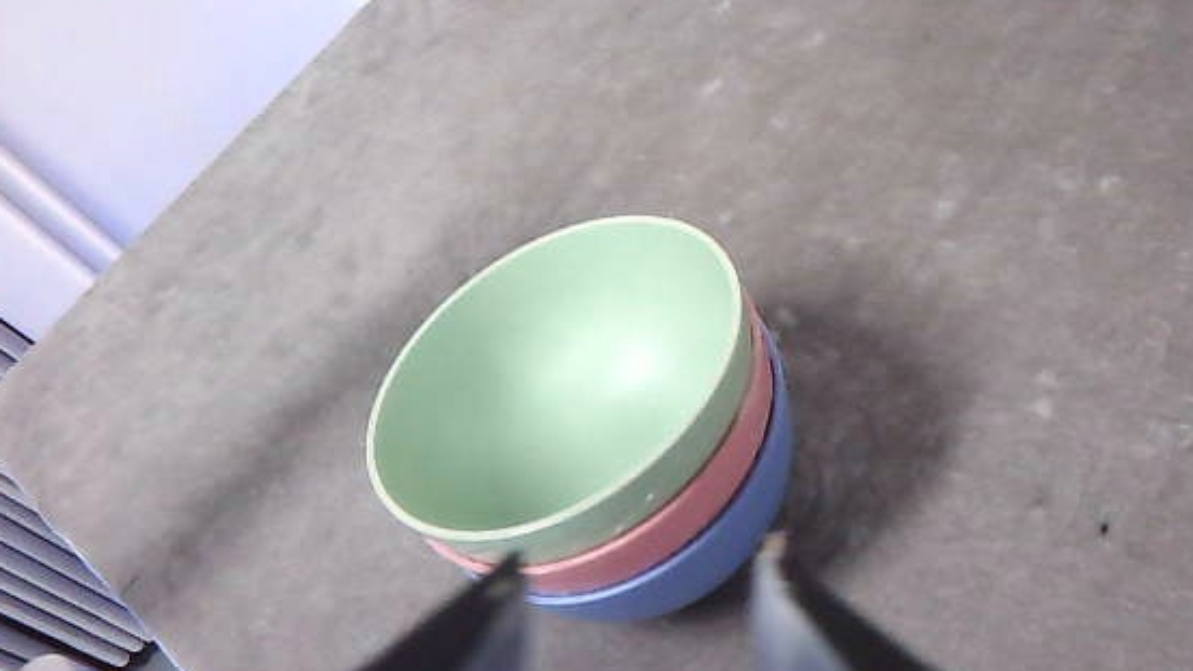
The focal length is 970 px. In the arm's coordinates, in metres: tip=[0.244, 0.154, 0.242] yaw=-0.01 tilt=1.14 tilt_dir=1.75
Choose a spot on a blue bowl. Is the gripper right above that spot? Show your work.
Blue bowl: pixel (725, 546)
Spot straight below the gripper: below the image
Offset right in the image ~ -0.034 m
Offset up in the image ~ 0.110 m
Image right, in the arm's axes = (cos(yaw), sin(yaw)) = (cos(-0.01), sin(-0.01)) = (1.000, -0.010)
Image up, in the arm's axes = (-sin(yaw), cos(yaw)) = (0.010, 1.000)
Move = offset right * image right + offset up * image up = -0.034 * (1.000, -0.010) + 0.110 * (0.010, 1.000) = (-0.033, 0.110) m
Goal = tip + move = (0.244, 0.154) + (-0.033, 0.110) = (0.211, 0.264) m
Distance to move = sqrt((-0.033)**2 + 0.110**2) = 0.115 m
Lined up (within 0.02 m)? 0.115 >= 0.02, so no
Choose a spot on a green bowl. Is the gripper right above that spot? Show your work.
Green bowl: pixel (572, 385)
Spot straight below the gripper: below the image
Offset right in the image ~ -0.101 m
Offset up in the image ~ 0.213 m
Image right, in the arm's axes = (cos(yaw), sin(yaw)) = (cos(-0.01), sin(-0.01)) = (1.000, -0.010)
Image up, in the arm's axes = (-sin(yaw), cos(yaw)) = (0.010, 1.000)
Move = offset right * image right + offset up * image up = -0.101 * (1.000, -0.010) + 0.213 * (0.010, 1.000) = (-0.099, 0.214) m
Goal = tip + move = (0.244, 0.154) + (-0.099, 0.214) = (0.145, 0.368) m
Distance to move = sqrt((-0.099)**2 + 0.214**2) = 0.236 m
Lined up (within 0.02 m)? 0.236 >= 0.02, so no
